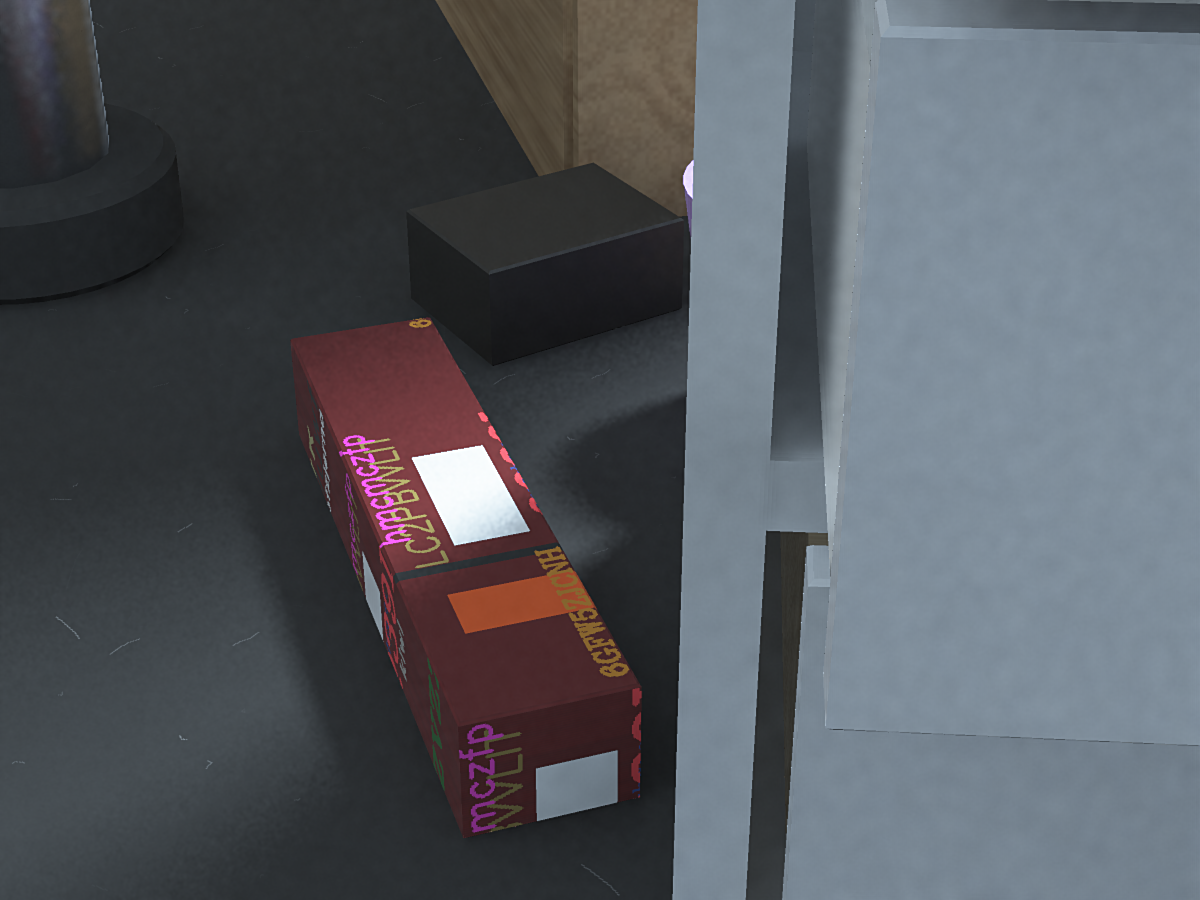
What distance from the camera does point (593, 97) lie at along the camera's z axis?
2.292 ft

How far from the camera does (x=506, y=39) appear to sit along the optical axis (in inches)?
31.05

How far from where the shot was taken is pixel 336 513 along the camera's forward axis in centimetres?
55.0

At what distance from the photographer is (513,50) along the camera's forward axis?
0.778 meters

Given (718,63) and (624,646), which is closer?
(718,63)

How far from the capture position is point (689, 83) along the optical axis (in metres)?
0.705

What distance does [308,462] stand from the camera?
0.585m

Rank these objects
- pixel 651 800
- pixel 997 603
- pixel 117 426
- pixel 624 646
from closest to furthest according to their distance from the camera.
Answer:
pixel 997 603 → pixel 651 800 → pixel 624 646 → pixel 117 426

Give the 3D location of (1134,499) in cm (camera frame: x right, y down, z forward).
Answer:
(6.8, 0.6, 24.8)

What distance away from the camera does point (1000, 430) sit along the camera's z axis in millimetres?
244

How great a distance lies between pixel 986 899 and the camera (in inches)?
14.48

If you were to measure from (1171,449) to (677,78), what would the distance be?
481 mm

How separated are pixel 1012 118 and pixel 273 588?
1.131 ft

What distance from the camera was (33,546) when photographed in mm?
547

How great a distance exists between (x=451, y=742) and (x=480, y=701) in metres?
0.013

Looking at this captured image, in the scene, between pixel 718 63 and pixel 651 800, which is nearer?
pixel 718 63

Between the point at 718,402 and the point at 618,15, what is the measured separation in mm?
385

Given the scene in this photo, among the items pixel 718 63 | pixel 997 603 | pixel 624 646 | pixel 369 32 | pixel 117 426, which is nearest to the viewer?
pixel 997 603

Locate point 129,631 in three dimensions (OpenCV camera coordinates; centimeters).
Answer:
(-12.4, 4.8, 51.4)

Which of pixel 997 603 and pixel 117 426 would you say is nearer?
pixel 997 603

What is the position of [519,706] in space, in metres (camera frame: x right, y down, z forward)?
(-0.018, 0.057, 0.433)

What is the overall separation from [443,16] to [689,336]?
2.080 ft

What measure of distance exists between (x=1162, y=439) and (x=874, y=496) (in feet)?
0.119
